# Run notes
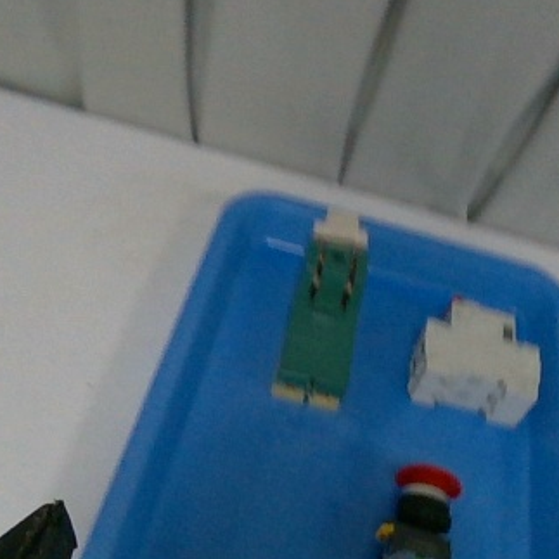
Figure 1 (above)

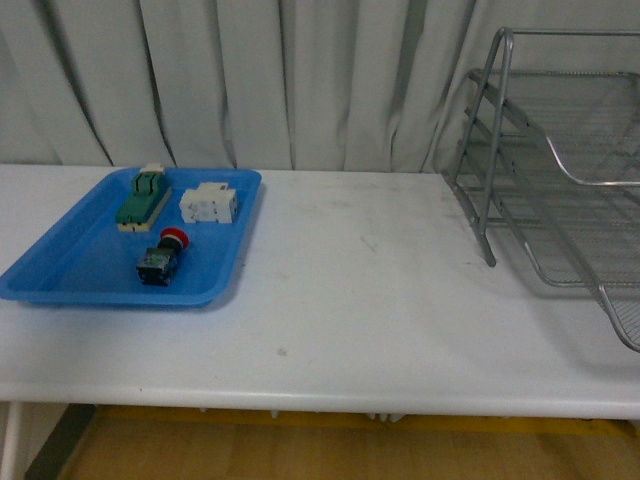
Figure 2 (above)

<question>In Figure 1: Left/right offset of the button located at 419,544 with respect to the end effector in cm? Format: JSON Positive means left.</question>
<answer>{"left_cm": -6}</answer>
